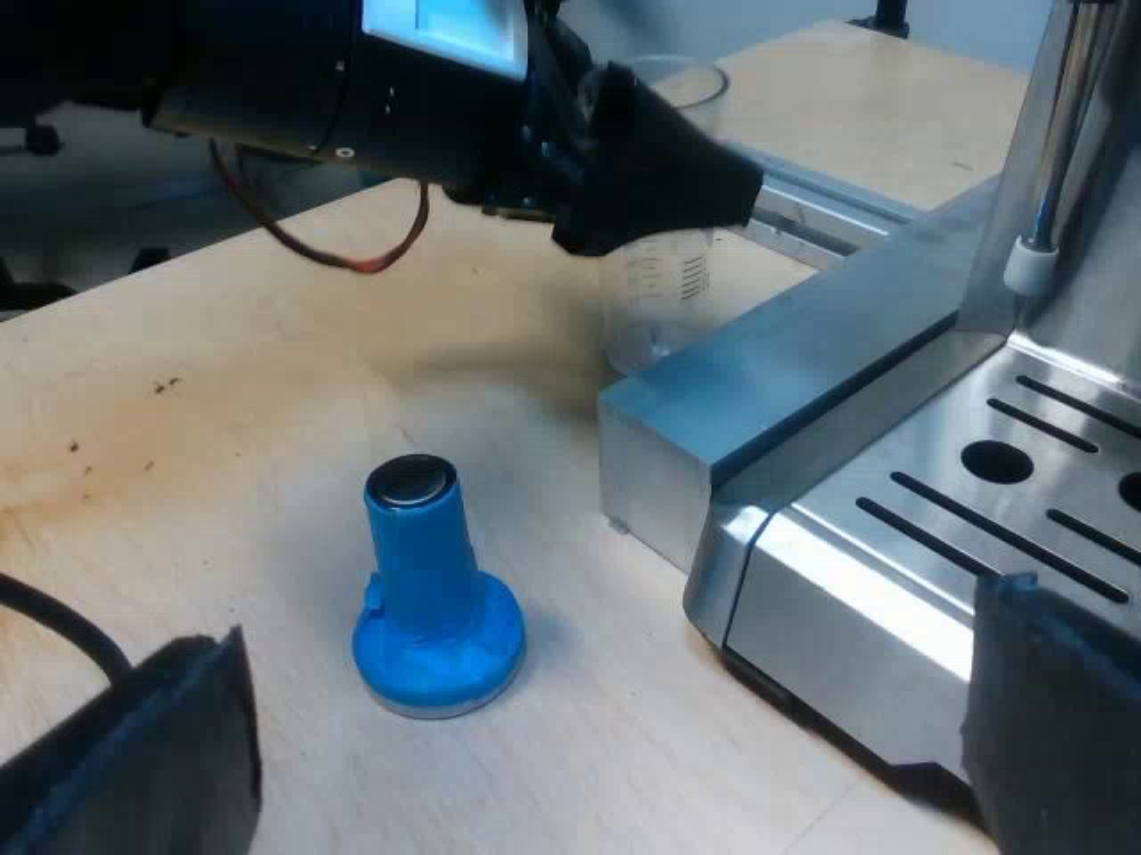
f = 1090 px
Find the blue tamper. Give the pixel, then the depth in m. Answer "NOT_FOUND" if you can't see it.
(434, 597), 0.299 metres
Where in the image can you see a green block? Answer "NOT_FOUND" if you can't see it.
NOT_FOUND
